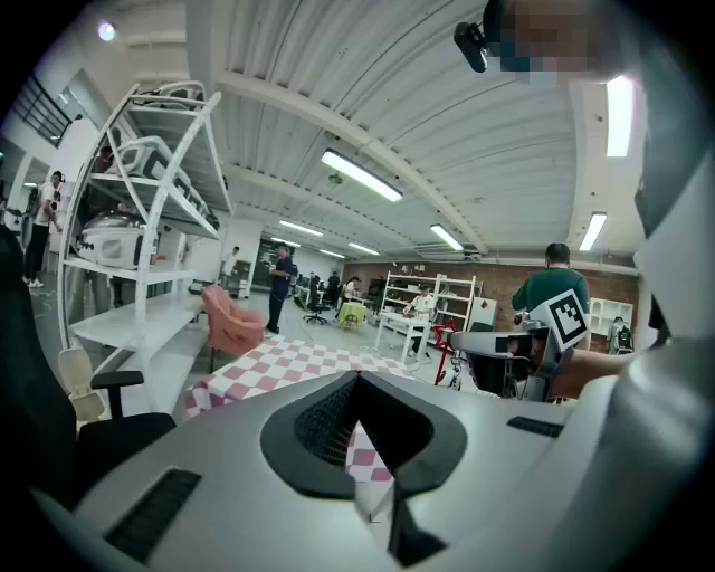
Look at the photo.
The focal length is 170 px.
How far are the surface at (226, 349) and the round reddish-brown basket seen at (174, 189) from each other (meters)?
not in this picture
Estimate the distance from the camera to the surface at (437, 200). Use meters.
roughly 2.34 m
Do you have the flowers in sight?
no
